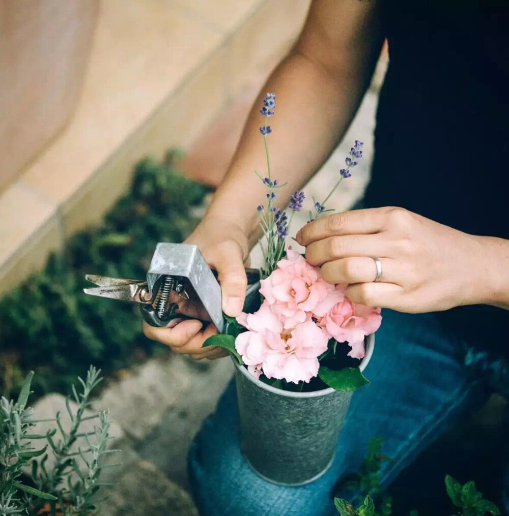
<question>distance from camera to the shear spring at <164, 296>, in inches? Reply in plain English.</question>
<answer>The z-distance from the camera to the shear spring at <164, 296> is 31.9 in.</answer>
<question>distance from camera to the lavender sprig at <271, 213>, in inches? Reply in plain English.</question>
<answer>The z-distance from the camera to the lavender sprig at <271, 213> is 34.7 in.</answer>
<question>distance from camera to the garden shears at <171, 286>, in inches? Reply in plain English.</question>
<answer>The z-distance from the camera to the garden shears at <171, 286> is 31.7 in.</answer>
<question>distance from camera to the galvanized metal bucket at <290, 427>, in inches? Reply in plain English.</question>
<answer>The z-distance from the camera to the galvanized metal bucket at <290, 427> is 34.2 in.</answer>
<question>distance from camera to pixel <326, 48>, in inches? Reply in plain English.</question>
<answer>The z-distance from the camera to pixel <326, 48> is 41.5 in.</answer>
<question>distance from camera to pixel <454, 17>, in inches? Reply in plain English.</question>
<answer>The z-distance from the camera to pixel <454, 17> is 36.7 in.</answer>
